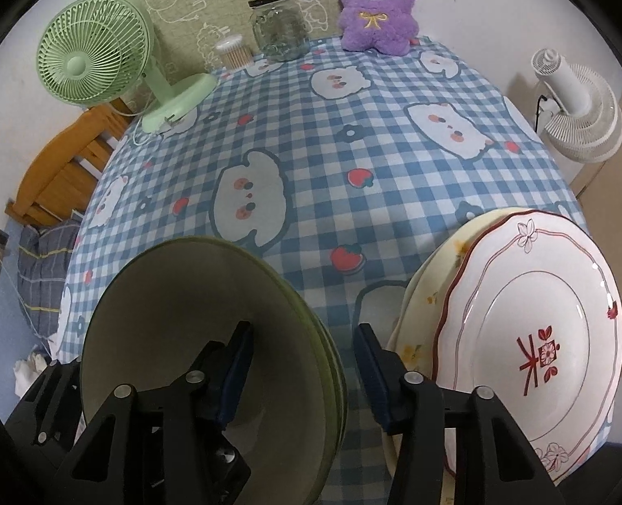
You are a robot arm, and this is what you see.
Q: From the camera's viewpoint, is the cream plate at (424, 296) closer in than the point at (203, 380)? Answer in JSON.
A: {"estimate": false}
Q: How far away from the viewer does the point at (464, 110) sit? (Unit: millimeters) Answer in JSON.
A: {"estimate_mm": 227}
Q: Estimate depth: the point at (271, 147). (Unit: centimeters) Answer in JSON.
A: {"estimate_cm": 24.7}
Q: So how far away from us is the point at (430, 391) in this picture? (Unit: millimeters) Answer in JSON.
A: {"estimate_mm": 65}
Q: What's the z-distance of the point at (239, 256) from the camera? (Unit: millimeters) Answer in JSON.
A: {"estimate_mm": 88}
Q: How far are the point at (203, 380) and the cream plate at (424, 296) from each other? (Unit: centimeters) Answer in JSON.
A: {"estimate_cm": 10.7}
